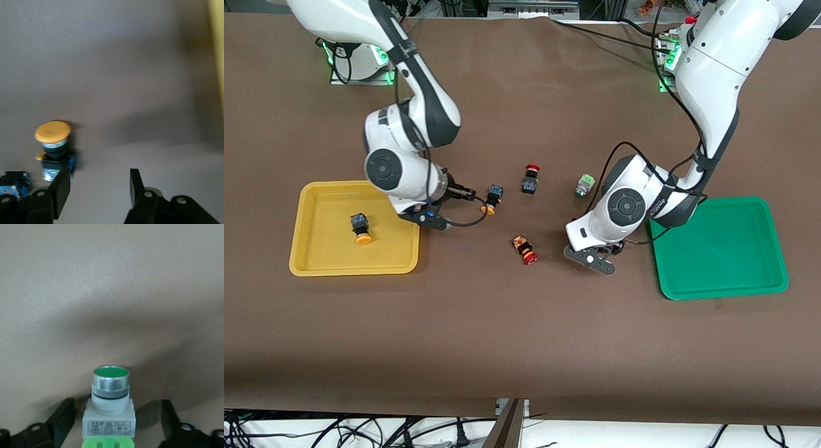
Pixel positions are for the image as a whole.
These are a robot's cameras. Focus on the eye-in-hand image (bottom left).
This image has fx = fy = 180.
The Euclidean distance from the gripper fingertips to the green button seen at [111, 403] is 4.2 centimeters.
